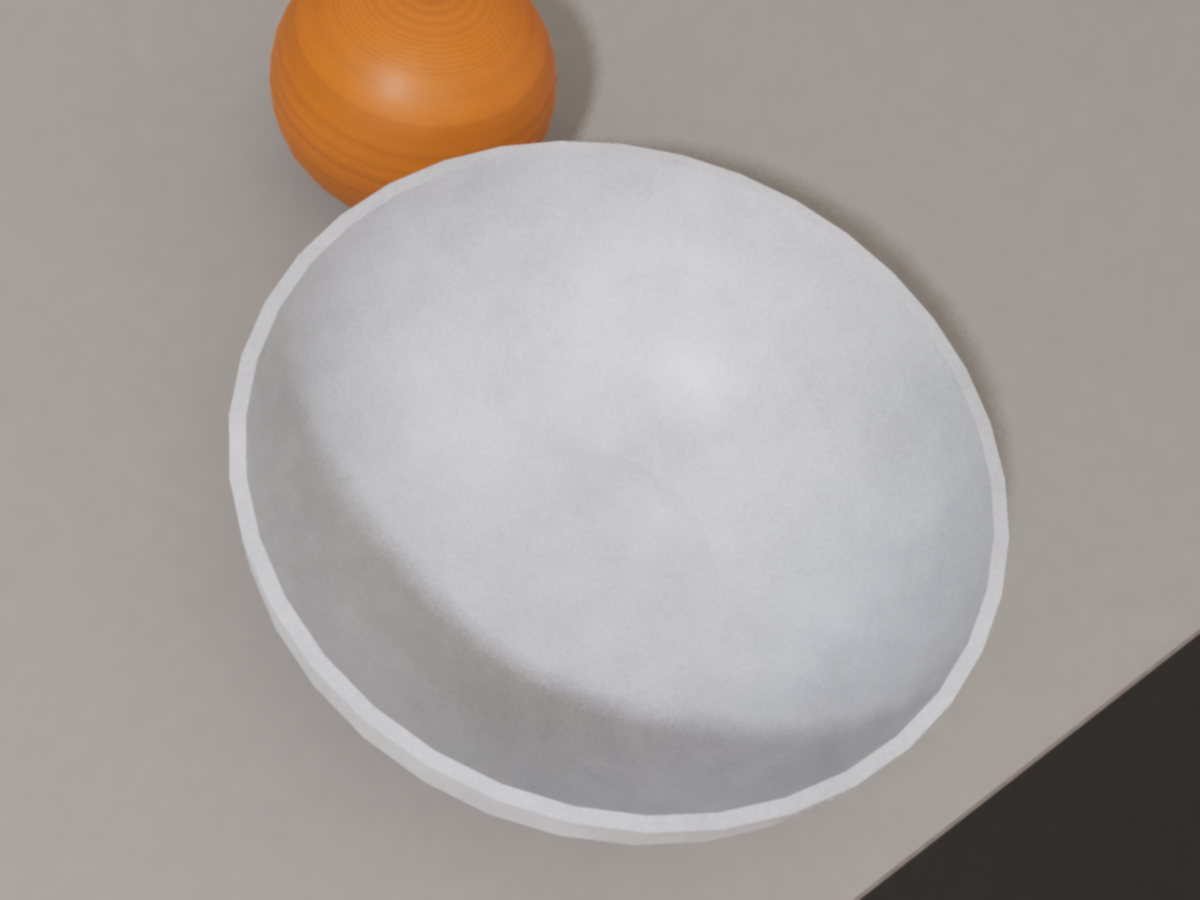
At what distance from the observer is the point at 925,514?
0.366 m

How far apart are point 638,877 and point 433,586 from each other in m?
0.073

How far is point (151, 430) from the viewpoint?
378mm

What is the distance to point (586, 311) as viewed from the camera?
39.4 centimetres

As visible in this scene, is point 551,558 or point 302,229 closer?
point 551,558

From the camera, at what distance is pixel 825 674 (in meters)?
0.362

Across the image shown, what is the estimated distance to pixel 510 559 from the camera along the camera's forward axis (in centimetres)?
37.5

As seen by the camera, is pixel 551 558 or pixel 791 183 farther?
pixel 791 183

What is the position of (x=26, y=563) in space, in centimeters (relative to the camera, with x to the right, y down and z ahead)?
(-11.7, 2.3, 35.7)

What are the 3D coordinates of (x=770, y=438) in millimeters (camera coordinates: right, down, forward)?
(38, -3, 393)

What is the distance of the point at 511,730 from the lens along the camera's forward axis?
353mm

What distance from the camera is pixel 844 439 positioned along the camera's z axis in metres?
0.385

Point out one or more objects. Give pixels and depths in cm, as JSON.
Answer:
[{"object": "bowl", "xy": [616, 492], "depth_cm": 38.9}]

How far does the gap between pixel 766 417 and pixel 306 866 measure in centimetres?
14.0

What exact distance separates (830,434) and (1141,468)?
3.56 inches

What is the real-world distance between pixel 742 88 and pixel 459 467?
0.146 m

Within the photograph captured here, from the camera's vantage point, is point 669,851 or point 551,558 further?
point 551,558

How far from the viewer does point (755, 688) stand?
1.202ft
